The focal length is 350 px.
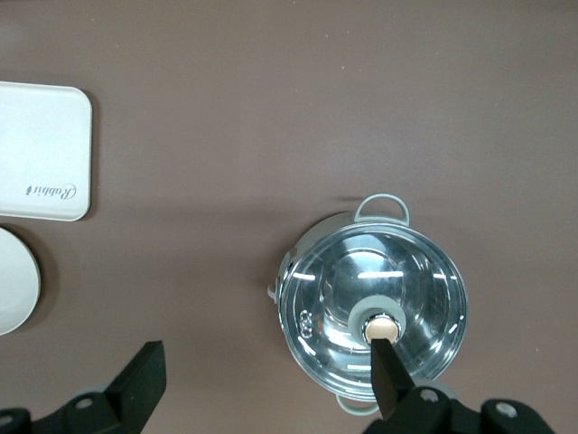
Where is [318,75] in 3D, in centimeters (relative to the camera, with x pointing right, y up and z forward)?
(4.3, 22.7, 55.3)

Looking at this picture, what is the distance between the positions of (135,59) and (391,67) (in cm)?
41.2

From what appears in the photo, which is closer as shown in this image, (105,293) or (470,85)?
(470,85)

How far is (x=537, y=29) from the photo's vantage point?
1.742 ft

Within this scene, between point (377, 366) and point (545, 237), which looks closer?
point (377, 366)

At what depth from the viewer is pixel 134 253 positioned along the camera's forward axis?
0.60 m

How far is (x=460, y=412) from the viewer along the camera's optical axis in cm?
10.2

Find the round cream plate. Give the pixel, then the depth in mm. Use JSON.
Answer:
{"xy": [14, 281], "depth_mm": 607}

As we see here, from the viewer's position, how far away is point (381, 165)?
1.850 feet

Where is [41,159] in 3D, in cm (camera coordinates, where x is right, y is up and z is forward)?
(-42.2, 9.9, 58.4)

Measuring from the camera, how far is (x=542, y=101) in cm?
54.2

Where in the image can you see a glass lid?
(372,306)

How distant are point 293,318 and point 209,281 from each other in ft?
0.61

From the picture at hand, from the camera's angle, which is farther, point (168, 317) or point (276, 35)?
point (168, 317)

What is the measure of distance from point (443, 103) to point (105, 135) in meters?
0.55

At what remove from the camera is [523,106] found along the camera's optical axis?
1.786 ft

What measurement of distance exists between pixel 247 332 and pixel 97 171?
37.4cm

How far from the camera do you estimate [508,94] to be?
543 millimetres

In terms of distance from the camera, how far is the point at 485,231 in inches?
22.35
